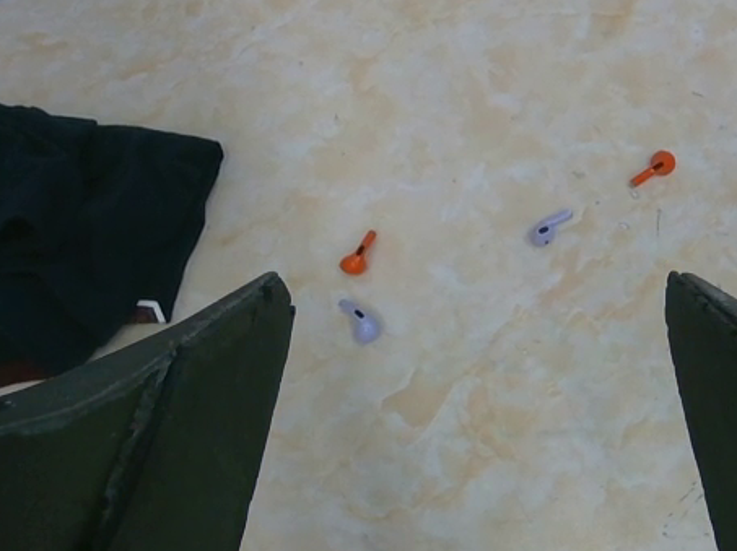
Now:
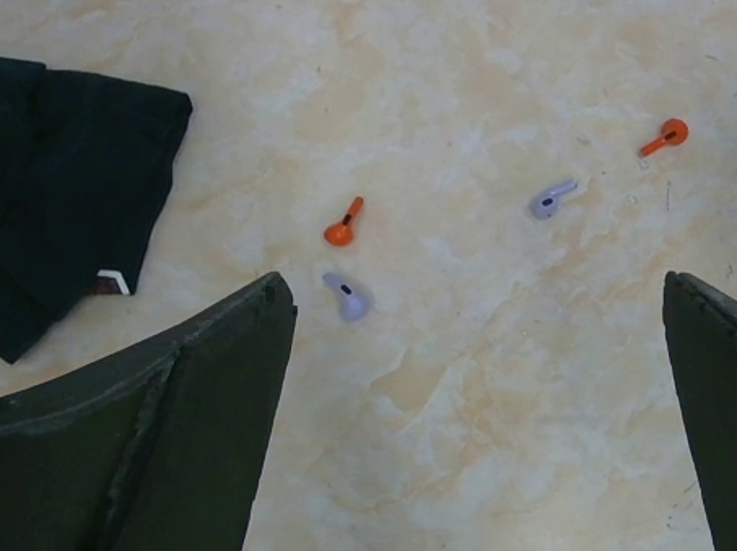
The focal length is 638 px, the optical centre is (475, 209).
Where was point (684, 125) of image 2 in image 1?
[671, 157]
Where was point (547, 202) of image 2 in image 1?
[543, 230]
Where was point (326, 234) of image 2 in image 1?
[341, 265]
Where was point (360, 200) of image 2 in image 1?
[373, 233]
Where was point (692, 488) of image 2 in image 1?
[688, 496]
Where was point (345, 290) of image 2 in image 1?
[358, 314]
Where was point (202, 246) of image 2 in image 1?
[230, 278]
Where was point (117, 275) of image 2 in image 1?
[155, 305]
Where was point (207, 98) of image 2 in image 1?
[237, 146]
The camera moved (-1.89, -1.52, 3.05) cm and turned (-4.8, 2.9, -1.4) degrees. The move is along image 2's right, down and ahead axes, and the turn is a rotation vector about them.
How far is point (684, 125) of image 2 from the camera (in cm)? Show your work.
Same point in image 1: (671, 157)
Lens distortion: small
With the camera's turn undone = (671, 157) rotated by (4.8, -2.9, 1.4) degrees = (640, 108)
Disparity in x = 640 - 684 = -44 px
Pixels from centre = 640 - 475 = 165 px
Depth = (focal length * move right - pixels from centre * move ahead) / disparity = (638 * (-1.89) - 165 * 3.05) / (-44) = (-1205.82 - 503.25) / (-44) = -1709.07 / (-44) = 38.8 cm
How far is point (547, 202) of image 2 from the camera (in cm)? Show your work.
Same point in image 1: (543, 230)
Lens distortion: small
With the camera's turn undone = (543, 230) rotated by (4.8, -2.9, 1.4) degrees = (511, 178)
Disparity in x = 511 - 547 = -36 px
Pixels from centre = 511 - 475 = 36 px
Depth = (focal length * move right - pixels from centre * move ahead) / disparity = (638 * (-1.89) - 36 * 3.05) / (-36) = (-1205.82 - 109.8) / (-36) = -1315.62 / (-36) = 36.5 cm
